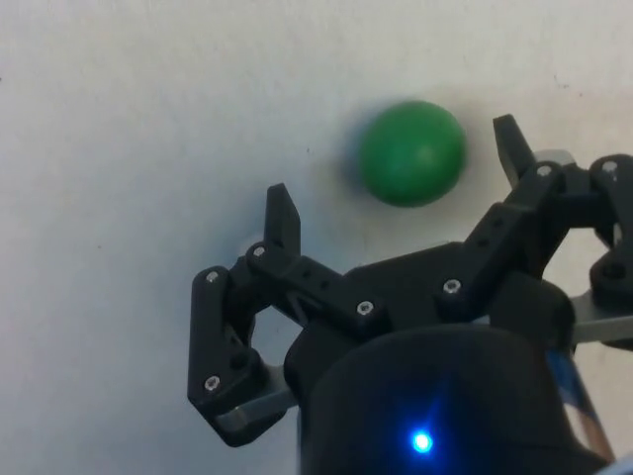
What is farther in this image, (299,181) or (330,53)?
(299,181)

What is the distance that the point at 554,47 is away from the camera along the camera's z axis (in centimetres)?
24.8

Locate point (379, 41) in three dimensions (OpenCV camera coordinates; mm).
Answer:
(25, -84, 245)

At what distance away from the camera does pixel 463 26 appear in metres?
0.243

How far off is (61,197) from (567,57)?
0.230m

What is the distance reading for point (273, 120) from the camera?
0.262m

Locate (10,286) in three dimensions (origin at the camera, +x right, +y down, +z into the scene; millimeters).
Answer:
(-156, 19, 307)

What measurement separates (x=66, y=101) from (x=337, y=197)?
0.408ft

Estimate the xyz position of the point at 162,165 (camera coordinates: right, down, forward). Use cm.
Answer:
(-7.0, -3.7, 27.2)

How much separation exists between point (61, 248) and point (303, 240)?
118 mm

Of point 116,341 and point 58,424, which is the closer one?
point 116,341

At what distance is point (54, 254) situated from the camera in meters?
0.297

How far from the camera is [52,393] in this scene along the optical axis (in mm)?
349

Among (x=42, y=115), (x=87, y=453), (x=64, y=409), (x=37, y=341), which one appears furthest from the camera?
(x=87, y=453)

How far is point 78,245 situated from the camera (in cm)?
29.5

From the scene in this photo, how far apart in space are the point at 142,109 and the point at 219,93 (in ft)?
0.110

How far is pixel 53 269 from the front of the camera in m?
0.302

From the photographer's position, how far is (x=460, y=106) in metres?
0.261

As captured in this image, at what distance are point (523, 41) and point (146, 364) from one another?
0.826 ft

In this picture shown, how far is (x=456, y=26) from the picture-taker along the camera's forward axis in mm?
243

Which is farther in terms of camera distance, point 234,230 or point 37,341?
point 37,341

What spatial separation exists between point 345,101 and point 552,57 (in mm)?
87

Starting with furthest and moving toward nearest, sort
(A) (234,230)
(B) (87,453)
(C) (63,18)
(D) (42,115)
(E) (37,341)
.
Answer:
1. (B) (87,453)
2. (E) (37,341)
3. (A) (234,230)
4. (D) (42,115)
5. (C) (63,18)
